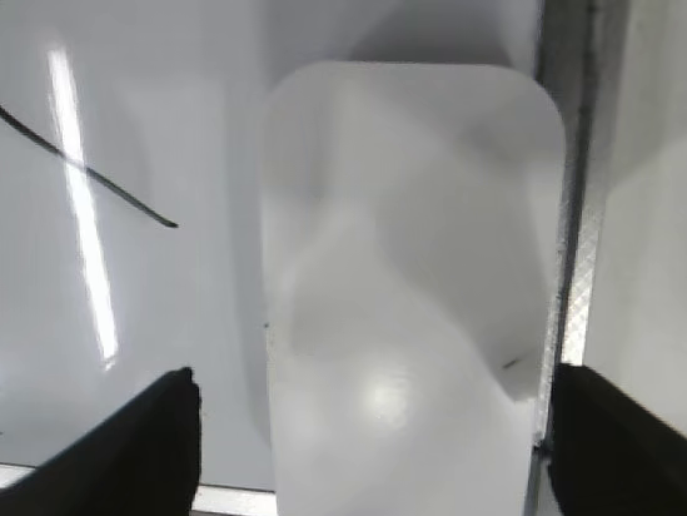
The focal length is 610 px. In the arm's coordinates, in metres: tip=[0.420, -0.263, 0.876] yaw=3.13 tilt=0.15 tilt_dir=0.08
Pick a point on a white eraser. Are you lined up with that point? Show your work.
White eraser: at (407, 314)
Where the gripper would land: (382, 361)
Gap right in the picture ≈ 0.006 m
Gap up in the picture ≈ 0.011 m
Picture right, in the arm's axes = (cos(yaw), sin(yaw)) = (cos(3.13), sin(3.13)) = (-1.000, 0.012)
Picture up, in the arm's axes = (-sin(yaw), cos(yaw)) = (-0.012, -1.000)
Move = gap right × picture right + gap up × picture up = 0.006 × (-1.000, 0.012) + 0.011 × (-0.012, -1.000) = (-0.006, -0.011) m
New position = tip + move = (0.420, -0.263) + (-0.006, -0.011) = (0.414, -0.274) m
Length of the move = √((-0.006)² + (-0.011)²) = 0.013 m
Lined up (within 0.02 m)? 0.013 < 0.02, so yes
